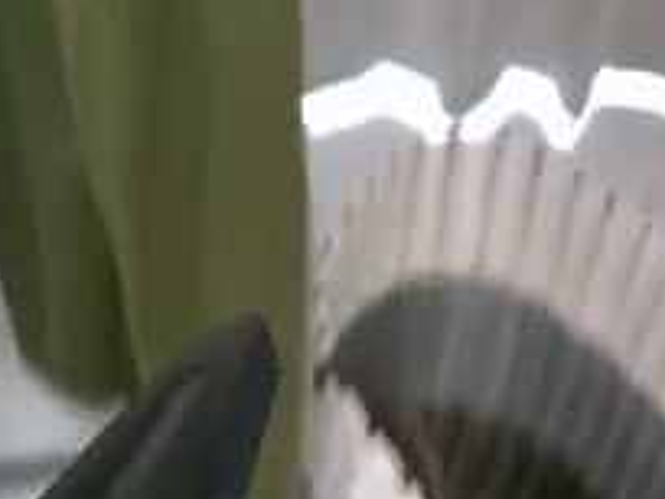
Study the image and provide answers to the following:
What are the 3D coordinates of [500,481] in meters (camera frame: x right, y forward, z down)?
(0.166, 1.052, 0.234)

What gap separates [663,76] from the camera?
1696 mm

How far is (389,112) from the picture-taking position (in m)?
1.67

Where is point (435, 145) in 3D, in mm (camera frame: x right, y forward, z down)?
(86, 897, -87)

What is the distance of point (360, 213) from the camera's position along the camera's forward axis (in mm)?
842

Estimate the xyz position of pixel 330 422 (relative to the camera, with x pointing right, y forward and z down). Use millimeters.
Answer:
(-1, 706, 114)

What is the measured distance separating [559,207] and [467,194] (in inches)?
3.26

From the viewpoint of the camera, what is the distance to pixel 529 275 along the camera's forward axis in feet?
3.29

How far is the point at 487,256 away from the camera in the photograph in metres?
1.00

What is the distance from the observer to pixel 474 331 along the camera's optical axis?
104.9 cm

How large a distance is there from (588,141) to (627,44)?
0.17 meters

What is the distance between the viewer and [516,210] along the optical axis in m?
0.96

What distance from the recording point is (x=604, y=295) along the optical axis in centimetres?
96.0

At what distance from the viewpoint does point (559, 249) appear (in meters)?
0.97

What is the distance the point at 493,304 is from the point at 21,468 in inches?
20.00
